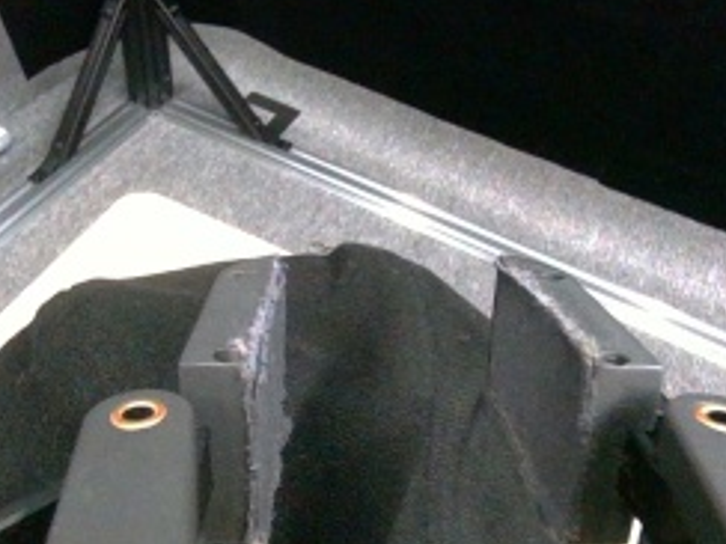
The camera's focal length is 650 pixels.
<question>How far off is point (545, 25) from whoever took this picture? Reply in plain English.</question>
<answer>Point (545, 25) has a depth from the camera of 1.19 m.</answer>
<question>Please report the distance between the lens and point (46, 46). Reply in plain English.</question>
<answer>From the viewpoint of this photo, point (46, 46) is 1.40 m away.</answer>
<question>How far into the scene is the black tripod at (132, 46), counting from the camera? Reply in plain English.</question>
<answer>The black tripod at (132, 46) lies at roughly 1.47 m from the camera.</answer>
